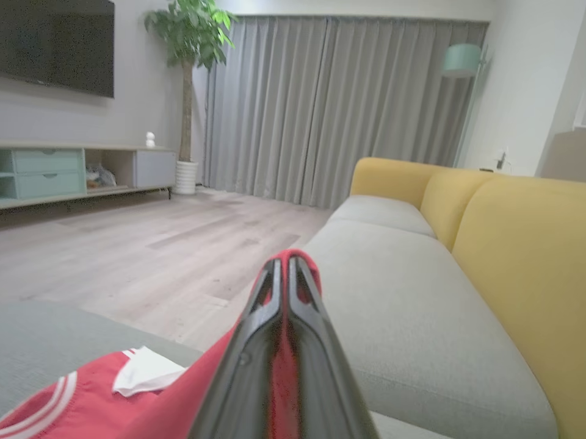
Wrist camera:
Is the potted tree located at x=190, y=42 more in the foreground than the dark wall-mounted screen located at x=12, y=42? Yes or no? no
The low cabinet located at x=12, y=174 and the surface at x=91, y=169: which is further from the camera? the surface at x=91, y=169
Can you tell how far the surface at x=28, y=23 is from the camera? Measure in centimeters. 180 centimeters
